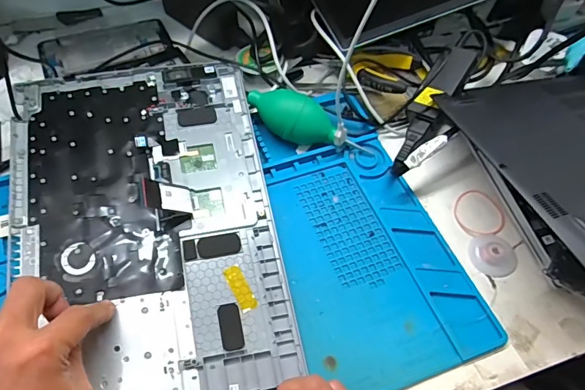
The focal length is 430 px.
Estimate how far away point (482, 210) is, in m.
0.45
